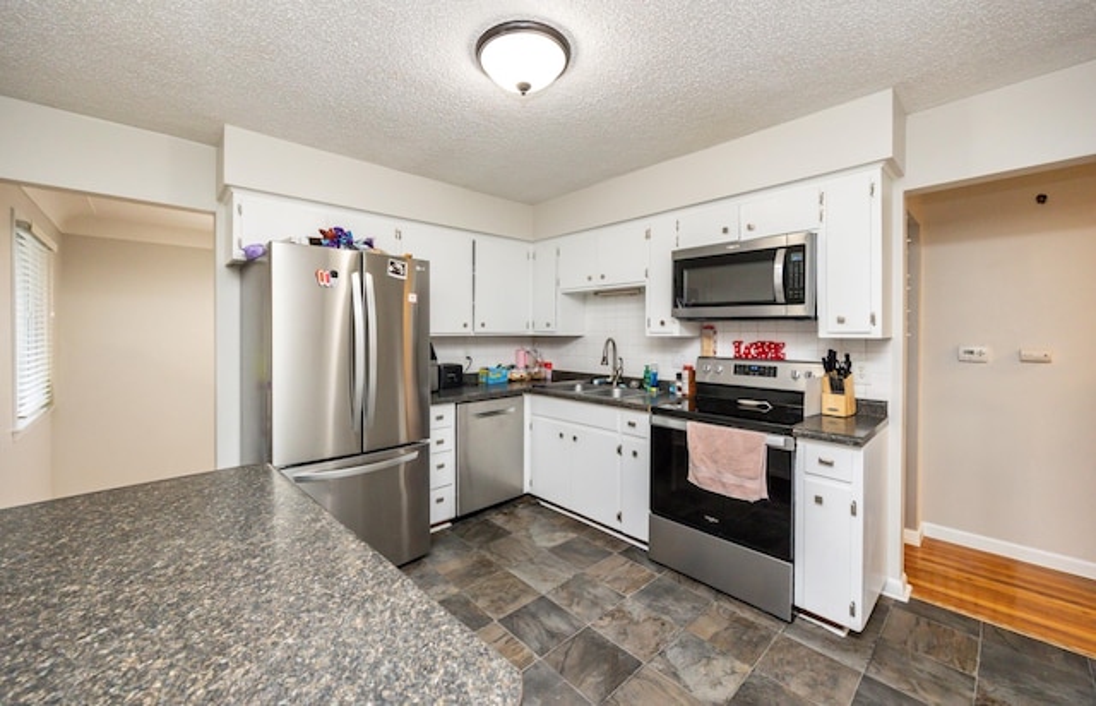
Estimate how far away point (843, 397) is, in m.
2.457
